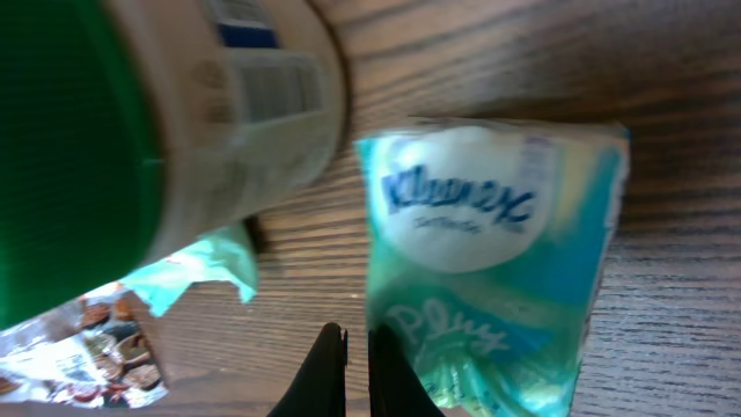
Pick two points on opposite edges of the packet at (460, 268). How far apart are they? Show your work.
Actual size ≈ 4.3 cm
Endpoints: (369, 268), (600, 268)
Apparent size = 600 - 369 = 231 px
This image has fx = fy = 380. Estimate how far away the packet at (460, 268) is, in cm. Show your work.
Depth = focal length · actual size / apparent size = 380 · 4.3 / 231 = 7.1 cm
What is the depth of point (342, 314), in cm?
13.9
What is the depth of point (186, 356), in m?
0.210
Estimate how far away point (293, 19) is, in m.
0.082
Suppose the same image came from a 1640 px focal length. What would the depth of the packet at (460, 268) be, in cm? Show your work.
Depth = focal length · actual size / apparent size = 1640 · 4.3 / 231 = 30.5 cm
